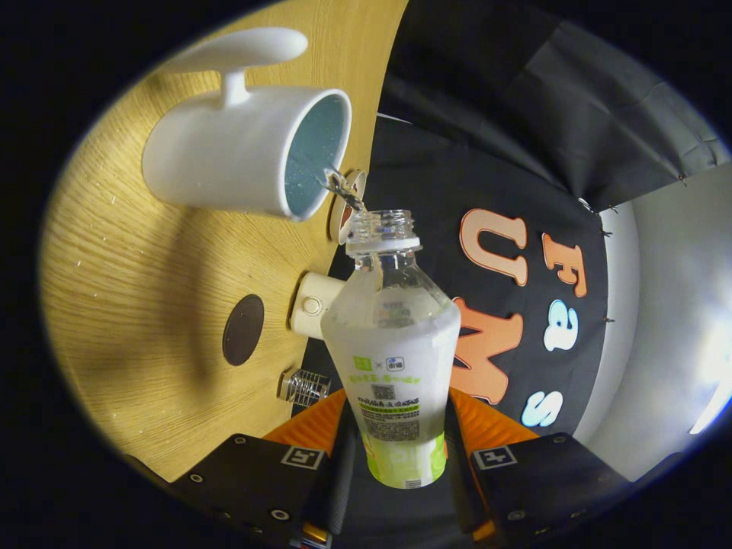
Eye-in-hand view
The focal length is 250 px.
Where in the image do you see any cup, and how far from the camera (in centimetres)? [235, 152], 6 cm
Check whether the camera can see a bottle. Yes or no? yes
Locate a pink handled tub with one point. pink handled tub not found
